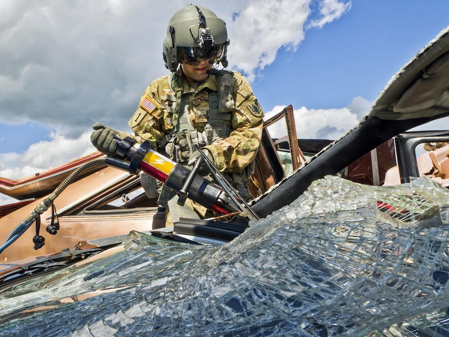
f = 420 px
### Report the depth value at the black hydraulic hose @ 33,215. Answer in centimetres. Tell me briefly.
The depth is 173 cm.

### Report the depth value at the tactical vest. Answer in centimetres. Tell me briefly.
The depth is 201 cm.

### Report the depth value at the soldier. Answer in centimetres. Tell me briefly.
The depth is 204 cm.

### Report the depth value at the camouflage uniform. Answer in centimetres. Tell me briefly.
The depth is 202 cm.

### Report the depth value at the rusted orange car panel @ 66,223. Answer in centimetres. Tell me briefly.
The depth is 213 cm.

### Report the depth value at pixel 176,132. Answer in centimetres. Tell me briefly.
The depth is 203 cm.

### What depth would a depth sensor at the camera report for pixel 103,172, in centimetres? Tell me briefly.
I'd estimate 227 cm.

